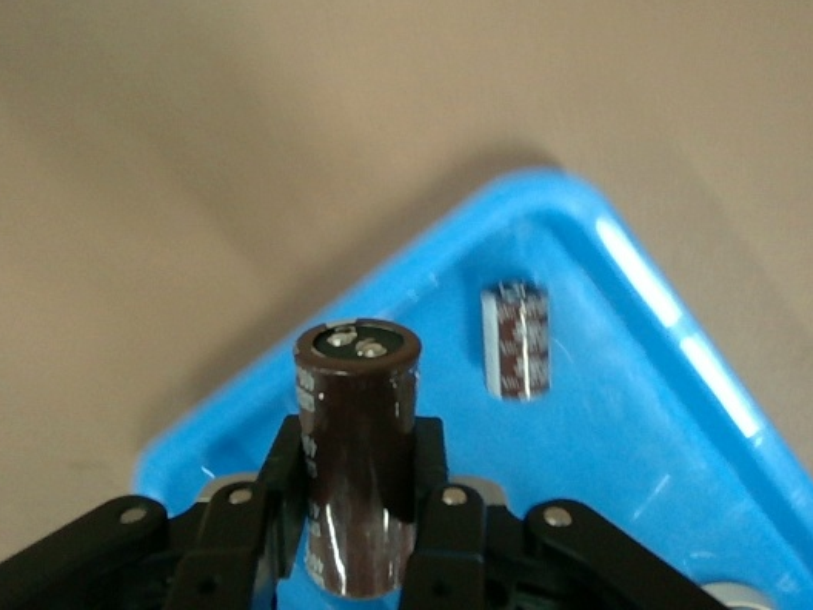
To widen the gap between the smaller capacitor seen at 516,339 and the dark brown cylindrical capacitor seen at 357,385 by nudging only the dark brown cylindrical capacitor seen at 357,385, which side of the dark brown cylindrical capacitor seen at 357,385 do you touch, right or left, in the camera's view?
a: right
b: left
Answer: a: right
If the arm drove the camera straight at either of the dark brown cylindrical capacitor seen at 357,385 or the smaller capacitor seen at 516,339 at the same speed, which would leave more time to stop before impact?
a: the dark brown cylindrical capacitor
b: the smaller capacitor
Answer: b: the smaller capacitor
Which way should a wrist camera swing, right or left, to re-center its view from the dark brown cylindrical capacitor seen at 357,385 to the smaller capacitor seen at 516,339?
a: right
b: left
Answer: a: right
Which wording, closer to or farther from, turns 'the dark brown cylindrical capacitor seen at 357,385 is ___ the lens than the smaller capacitor seen at 516,339' into an incorrect statement?
a: farther from
b: closer to
Answer: a: farther from
